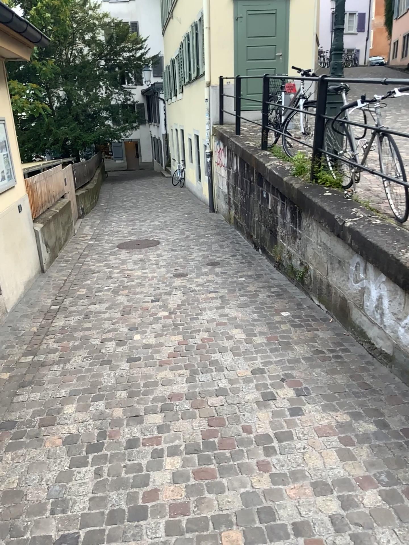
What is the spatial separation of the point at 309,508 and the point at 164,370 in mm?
1521

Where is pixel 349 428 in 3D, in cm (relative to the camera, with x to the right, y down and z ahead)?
(80, 88, 248)

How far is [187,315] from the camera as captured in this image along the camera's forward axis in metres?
4.23

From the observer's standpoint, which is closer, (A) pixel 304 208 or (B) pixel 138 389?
(B) pixel 138 389

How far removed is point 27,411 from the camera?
282 centimetres

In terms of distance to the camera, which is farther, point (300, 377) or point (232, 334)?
point (232, 334)

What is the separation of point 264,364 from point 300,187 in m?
1.84

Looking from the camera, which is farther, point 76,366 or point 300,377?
point 76,366

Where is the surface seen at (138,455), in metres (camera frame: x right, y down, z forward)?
(-0.34, 0.99, 2.37)

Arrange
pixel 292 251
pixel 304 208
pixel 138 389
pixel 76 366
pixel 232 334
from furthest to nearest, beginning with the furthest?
pixel 292 251, pixel 304 208, pixel 232 334, pixel 76 366, pixel 138 389

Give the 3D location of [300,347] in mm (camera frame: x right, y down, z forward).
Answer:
(740, 616, 3465)

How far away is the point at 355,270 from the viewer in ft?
11.2

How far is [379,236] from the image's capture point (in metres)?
3.07

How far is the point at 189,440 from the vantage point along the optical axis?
246cm

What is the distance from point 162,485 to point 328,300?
2.42 metres

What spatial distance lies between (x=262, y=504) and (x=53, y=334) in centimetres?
259

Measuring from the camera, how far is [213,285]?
194 inches

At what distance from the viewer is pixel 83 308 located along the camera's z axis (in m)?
4.55

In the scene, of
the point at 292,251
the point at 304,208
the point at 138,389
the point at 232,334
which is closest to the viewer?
the point at 138,389

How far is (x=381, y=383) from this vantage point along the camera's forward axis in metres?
2.89

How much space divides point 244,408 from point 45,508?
1.20 metres

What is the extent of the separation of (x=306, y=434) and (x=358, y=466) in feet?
1.07

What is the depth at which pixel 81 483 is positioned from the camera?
2197 mm
